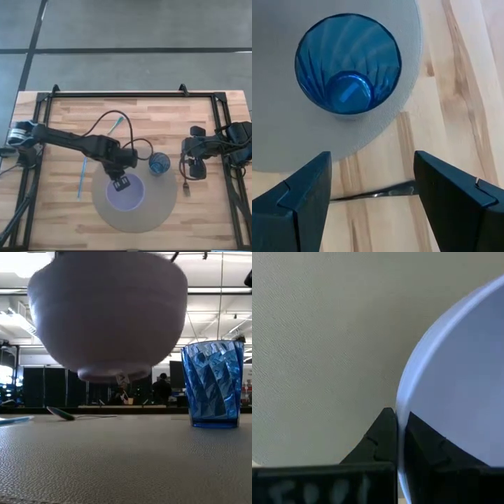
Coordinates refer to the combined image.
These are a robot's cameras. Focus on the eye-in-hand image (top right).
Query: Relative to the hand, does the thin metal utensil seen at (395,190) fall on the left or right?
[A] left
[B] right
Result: B
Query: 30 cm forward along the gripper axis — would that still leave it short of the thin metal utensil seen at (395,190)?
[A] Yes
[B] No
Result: B
